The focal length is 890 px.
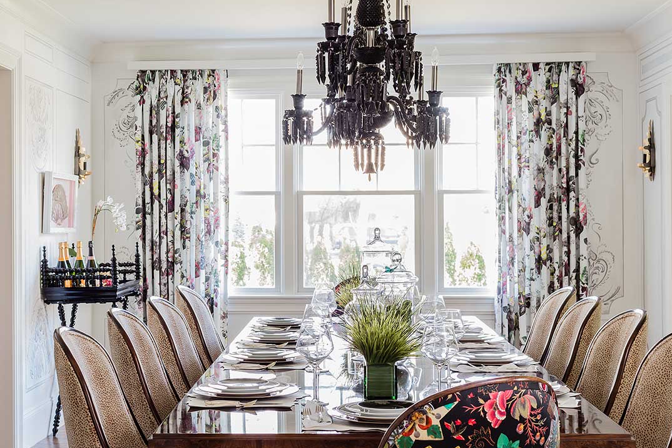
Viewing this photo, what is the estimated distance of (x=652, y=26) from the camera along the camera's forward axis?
6009 millimetres

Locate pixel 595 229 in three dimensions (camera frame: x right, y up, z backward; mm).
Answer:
(1866, -41, -6527)

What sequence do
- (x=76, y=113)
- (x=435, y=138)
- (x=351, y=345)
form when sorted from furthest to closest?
(x=76, y=113)
(x=435, y=138)
(x=351, y=345)

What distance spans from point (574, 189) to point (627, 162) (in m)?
0.44

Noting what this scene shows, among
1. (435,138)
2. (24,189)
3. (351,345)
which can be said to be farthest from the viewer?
(24,189)

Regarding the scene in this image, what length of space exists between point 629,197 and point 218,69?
10.3ft

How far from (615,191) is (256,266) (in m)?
2.69

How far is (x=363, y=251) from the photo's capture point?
665 cm

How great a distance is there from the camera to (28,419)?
534 centimetres

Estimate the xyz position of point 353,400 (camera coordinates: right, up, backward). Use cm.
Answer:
(5, -53, -269)

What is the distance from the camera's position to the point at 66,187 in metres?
5.95

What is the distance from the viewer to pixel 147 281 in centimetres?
649

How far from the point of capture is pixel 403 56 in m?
3.14

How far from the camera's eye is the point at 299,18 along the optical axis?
578 cm

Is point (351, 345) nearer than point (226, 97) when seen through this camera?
Yes

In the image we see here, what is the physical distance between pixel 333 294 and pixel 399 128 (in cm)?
111

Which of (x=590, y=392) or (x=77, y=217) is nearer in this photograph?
(x=590, y=392)

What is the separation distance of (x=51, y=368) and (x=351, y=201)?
248 centimetres

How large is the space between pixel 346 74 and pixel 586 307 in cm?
159

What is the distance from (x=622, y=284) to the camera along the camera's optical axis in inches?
256

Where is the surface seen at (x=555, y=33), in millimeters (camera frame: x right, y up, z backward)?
(1576, 1371, -6452)

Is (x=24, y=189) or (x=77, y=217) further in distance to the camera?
(x=77, y=217)

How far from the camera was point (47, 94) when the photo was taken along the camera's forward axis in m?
5.66
